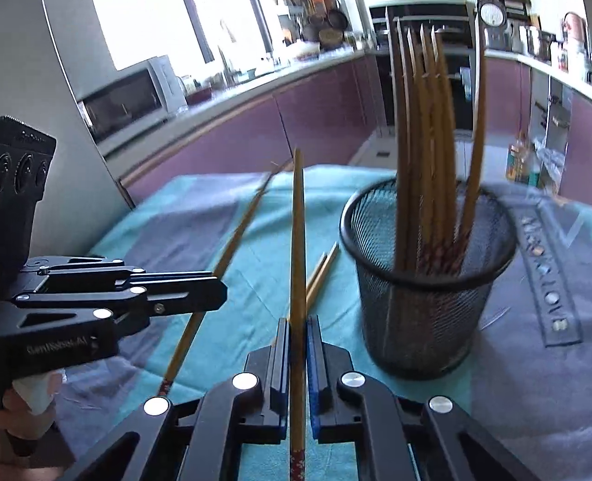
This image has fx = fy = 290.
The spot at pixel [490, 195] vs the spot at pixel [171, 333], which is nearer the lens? The spot at pixel [490, 195]
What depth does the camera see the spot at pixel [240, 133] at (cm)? 92.5 centimetres
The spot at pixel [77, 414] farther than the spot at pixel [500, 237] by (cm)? 5.8 centimetres
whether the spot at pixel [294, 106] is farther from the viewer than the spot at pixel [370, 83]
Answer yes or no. No
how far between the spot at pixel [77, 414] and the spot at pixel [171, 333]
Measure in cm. 13.7 centimetres
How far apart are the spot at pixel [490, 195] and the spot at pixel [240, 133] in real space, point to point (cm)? 92.0 centimetres
